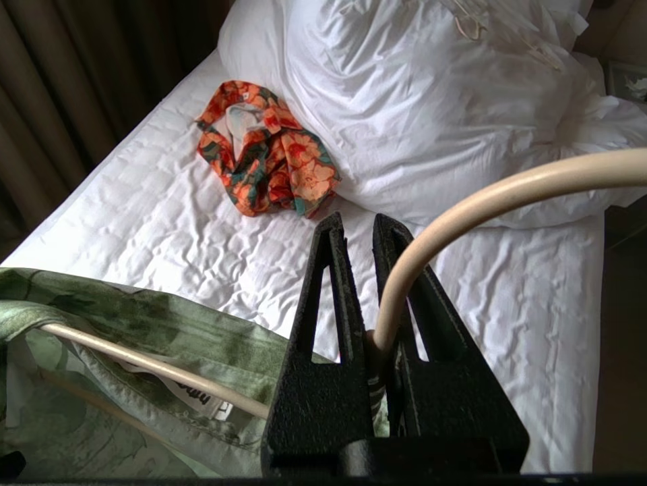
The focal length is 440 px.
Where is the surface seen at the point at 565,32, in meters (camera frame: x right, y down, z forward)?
(0.669, -0.583, 1.184)

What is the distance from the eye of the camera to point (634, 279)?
172.8 centimetres

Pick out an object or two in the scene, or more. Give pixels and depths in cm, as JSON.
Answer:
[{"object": "orange-and-dark-green garment", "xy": [265, 161], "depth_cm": 95.0}, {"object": "bulky duvet", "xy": [433, 102], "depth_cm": 85.7}]

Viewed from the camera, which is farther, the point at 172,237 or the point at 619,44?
the point at 619,44

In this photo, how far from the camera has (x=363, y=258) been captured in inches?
36.96

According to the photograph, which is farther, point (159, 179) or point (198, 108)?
point (198, 108)

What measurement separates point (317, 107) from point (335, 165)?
140mm

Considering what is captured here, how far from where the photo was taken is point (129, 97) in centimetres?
185.2

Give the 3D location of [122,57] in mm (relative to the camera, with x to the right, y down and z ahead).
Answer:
(-814, -751, 1750)

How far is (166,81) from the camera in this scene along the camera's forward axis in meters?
1.986

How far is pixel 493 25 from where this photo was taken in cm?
93.0

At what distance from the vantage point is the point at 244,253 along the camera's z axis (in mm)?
938

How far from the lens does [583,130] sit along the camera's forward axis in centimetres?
102.9

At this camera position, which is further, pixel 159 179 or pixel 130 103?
pixel 130 103

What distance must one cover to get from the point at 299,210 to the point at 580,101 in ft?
2.508

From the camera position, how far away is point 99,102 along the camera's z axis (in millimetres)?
1694

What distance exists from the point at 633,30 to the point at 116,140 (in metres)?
1.943

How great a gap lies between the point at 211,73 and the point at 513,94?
83.9 cm
